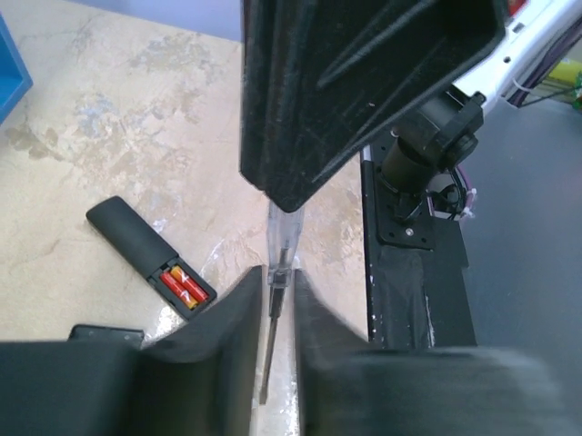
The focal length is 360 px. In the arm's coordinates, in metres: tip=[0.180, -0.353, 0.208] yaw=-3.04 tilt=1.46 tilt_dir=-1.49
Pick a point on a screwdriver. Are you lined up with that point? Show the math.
Screwdriver: at (284, 226)
Going straight down, the gripper lands at: (277, 279)
Offset right in the image ≈ -0.003 m
Offset up in the image ≈ 0.004 m
Image right, in the arm's axes = (cos(yaw), sin(yaw)) = (cos(-3.04), sin(-3.04)) = (-0.995, -0.101)
Image up, in the arm's axes = (-sin(yaw), cos(yaw)) = (0.101, -0.995)
Move = offset right * image right + offset up * image up = -0.003 * (-0.995, -0.101) + 0.004 * (0.101, -0.995) = (0.003, -0.004) m
New position = tip + move = (0.180, -0.353) + (0.003, -0.004) = (0.183, -0.357) m
Distance to move = sqrt(0.003^2 + (-0.004)^2) = 0.005 m
Lined up (within 0.02 m)? 0.005 < 0.02, so yes
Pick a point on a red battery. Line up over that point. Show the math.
Red battery: at (176, 272)
Going straight down, the gripper lands at: (277, 279)
Offset right in the image ≈ -0.073 m
Offset up in the image ≈ 0.087 m
Image right, in the arm's axes = (cos(yaw), sin(yaw)) = (cos(-3.04), sin(-3.04)) = (-0.995, -0.101)
Image up, in the arm's axes = (-sin(yaw), cos(yaw)) = (0.101, -0.995)
Move = offset right * image right + offset up * image up = -0.073 * (-0.995, -0.101) + 0.087 * (0.101, -0.995) = (0.081, -0.079) m
New position = tip + move = (0.180, -0.353) + (0.081, -0.079) = (0.261, -0.432) m
Distance to move = sqrt(0.081^2 + (-0.079)^2) = 0.113 m
Lined up to begin with (within 0.02 m)? 0.113 >= 0.02, so no
